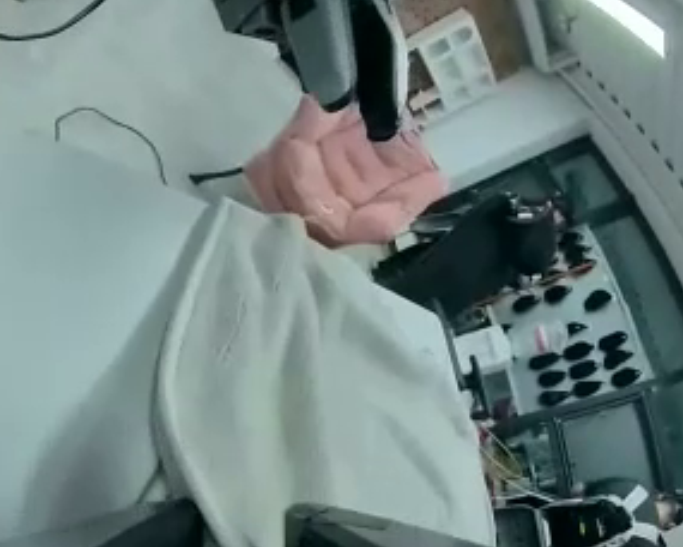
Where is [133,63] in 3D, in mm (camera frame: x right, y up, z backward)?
(-884, 1003, -1389)

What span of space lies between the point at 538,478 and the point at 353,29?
3578 millimetres

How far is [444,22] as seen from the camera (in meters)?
3.748

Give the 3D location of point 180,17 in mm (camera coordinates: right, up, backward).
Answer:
(-878, 1613, -1891)

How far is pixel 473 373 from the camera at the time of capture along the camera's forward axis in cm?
137.9

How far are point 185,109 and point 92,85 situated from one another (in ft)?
1.593

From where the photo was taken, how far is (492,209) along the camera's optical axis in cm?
110.3

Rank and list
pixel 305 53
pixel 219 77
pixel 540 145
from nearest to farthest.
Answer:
pixel 305 53 → pixel 219 77 → pixel 540 145

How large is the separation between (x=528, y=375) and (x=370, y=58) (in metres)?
3.643

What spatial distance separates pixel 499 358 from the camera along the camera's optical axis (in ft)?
9.366

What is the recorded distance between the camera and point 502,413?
321.1 centimetres

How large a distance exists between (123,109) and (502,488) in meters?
3.617

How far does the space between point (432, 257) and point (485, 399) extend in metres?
0.593

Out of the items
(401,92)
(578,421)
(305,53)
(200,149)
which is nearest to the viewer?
(305,53)

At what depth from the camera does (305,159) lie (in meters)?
1.374

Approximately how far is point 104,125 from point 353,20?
1289 mm

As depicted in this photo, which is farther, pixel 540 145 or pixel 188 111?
pixel 540 145

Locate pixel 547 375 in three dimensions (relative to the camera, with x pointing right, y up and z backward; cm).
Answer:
(193.1, -86.5, -320.1)

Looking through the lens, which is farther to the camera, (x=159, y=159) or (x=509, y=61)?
(x=509, y=61)

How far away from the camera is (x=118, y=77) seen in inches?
50.39

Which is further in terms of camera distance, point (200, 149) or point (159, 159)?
point (200, 149)

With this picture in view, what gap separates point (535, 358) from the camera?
3309 mm

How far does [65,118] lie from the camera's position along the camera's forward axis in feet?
3.230
